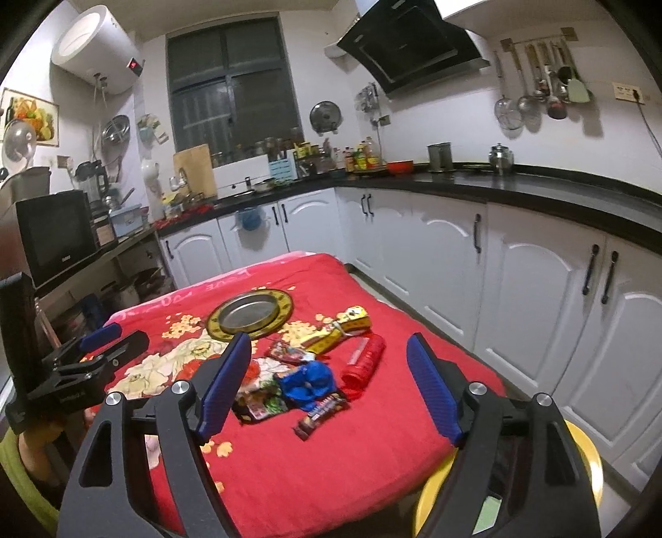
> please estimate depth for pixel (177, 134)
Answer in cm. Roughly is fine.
173 cm
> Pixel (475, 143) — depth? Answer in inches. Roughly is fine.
42 in
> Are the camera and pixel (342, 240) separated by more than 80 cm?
yes
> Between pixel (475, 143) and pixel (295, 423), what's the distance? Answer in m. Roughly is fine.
1.45 m
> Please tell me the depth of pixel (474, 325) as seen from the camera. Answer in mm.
830 mm
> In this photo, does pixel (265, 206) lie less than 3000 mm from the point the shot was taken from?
yes
